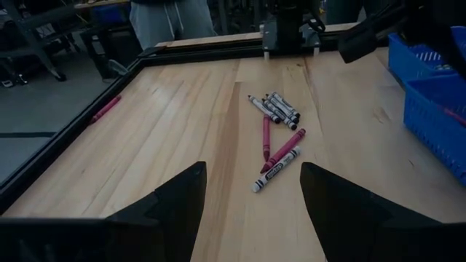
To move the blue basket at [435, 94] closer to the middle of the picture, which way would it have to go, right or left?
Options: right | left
left
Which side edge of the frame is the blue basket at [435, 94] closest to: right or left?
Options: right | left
right
